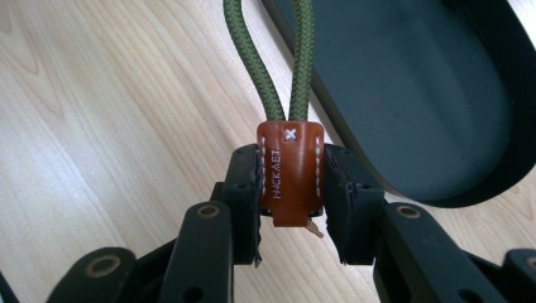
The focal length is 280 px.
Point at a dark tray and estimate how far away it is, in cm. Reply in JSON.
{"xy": [425, 80], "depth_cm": 23.1}
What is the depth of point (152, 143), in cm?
21.8
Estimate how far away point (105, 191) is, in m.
0.215
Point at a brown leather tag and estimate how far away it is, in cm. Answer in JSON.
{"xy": [288, 140], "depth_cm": 8.2}
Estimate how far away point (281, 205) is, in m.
0.084
